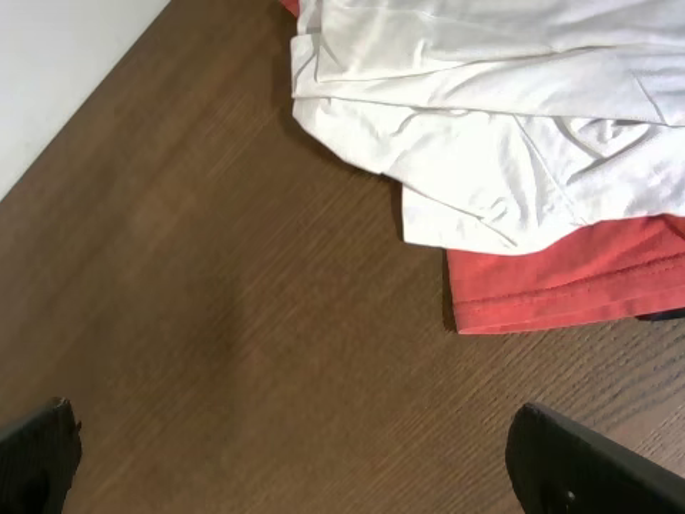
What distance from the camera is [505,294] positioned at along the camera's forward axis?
0.842 ft

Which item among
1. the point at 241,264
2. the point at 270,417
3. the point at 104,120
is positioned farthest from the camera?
the point at 104,120

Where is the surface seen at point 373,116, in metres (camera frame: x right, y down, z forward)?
(0.017, -0.081, 0.271)

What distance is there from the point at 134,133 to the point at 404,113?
0.211m

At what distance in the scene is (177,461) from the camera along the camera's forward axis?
0.281 metres

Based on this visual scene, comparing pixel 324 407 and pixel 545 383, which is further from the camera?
pixel 324 407

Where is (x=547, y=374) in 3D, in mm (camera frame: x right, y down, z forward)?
(104, 60, 248)

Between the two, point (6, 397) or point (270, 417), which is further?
point (6, 397)

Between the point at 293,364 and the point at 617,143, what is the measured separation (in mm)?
207

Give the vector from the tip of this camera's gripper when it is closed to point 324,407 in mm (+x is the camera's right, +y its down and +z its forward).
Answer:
(0, 53, 175)

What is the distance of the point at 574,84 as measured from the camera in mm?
243

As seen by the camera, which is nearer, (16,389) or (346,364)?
(346,364)

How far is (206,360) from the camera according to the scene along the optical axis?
292 millimetres

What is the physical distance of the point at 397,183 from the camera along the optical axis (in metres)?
0.288

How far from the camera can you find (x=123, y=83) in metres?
0.358

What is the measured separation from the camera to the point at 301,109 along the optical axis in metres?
0.285

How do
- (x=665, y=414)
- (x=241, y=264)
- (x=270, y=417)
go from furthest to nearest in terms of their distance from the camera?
1. (x=241, y=264)
2. (x=270, y=417)
3. (x=665, y=414)

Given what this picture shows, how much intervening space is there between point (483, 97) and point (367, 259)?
10.8 centimetres

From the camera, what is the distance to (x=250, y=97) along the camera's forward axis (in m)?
0.327

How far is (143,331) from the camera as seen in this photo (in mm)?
306

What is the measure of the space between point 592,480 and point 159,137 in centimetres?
34.1

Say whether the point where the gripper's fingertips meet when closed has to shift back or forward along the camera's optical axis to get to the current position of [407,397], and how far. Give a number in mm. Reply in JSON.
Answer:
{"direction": "forward", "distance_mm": 166}

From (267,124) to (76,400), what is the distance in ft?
0.774

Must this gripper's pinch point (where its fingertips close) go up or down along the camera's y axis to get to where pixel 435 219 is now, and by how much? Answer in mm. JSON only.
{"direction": "up", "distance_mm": 56}

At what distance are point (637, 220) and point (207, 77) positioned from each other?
0.289 m

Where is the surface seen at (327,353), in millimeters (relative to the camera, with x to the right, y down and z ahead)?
(-9, 57, 275)

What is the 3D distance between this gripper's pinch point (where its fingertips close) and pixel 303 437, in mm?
188
